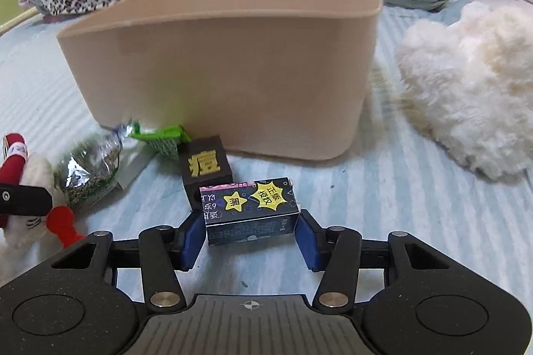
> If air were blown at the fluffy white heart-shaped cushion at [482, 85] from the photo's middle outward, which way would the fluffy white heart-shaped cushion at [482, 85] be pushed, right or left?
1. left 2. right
2
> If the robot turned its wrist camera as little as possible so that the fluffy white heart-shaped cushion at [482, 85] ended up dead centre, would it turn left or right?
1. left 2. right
2
